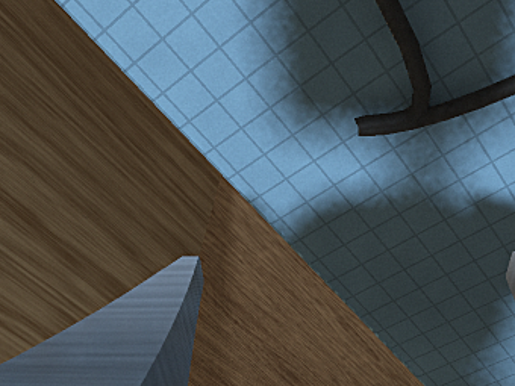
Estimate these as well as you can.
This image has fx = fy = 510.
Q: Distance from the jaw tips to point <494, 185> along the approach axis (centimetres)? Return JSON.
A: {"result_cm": 6.1}
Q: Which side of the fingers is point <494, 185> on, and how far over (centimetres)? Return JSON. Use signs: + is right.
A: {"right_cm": 5.5}
